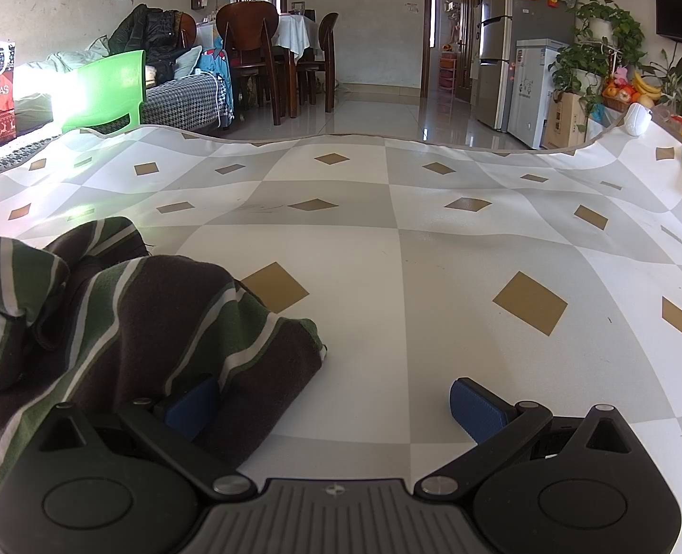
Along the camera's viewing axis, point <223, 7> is 1542 millimetres out.
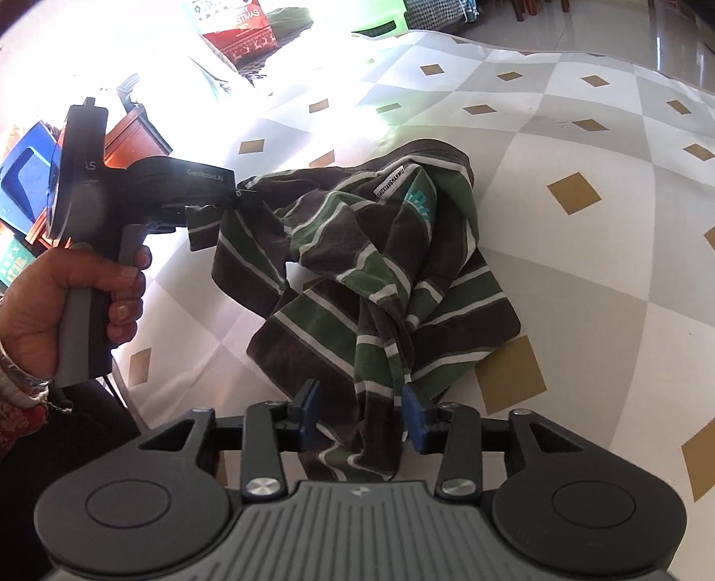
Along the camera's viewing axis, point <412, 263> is 205 millimetres out.
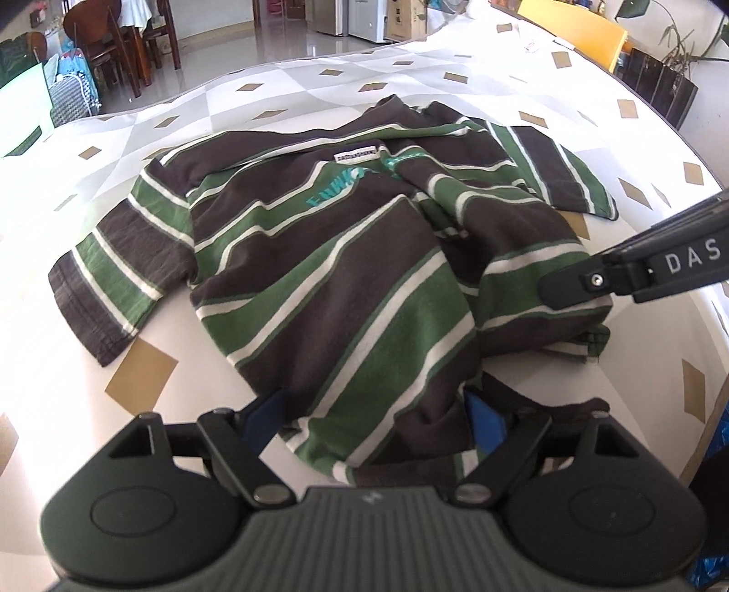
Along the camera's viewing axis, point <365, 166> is 260 millimetres out.
